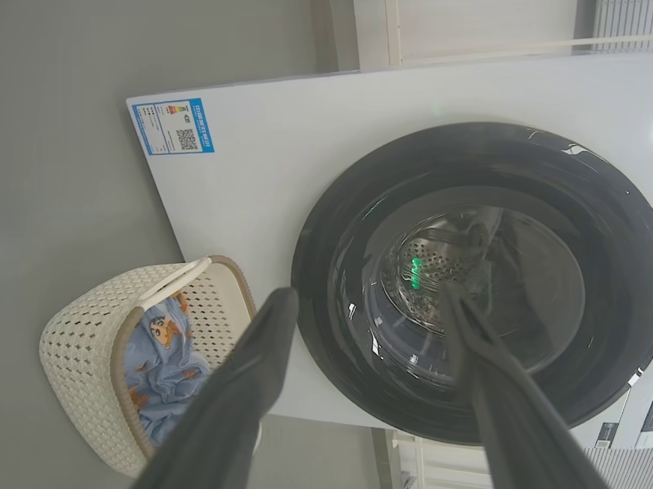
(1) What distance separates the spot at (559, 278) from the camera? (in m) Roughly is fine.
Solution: ~0.45 metres.
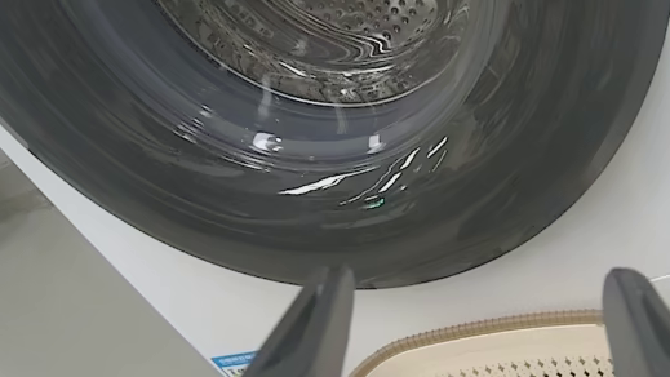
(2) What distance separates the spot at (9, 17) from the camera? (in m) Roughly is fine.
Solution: ~0.48 metres.
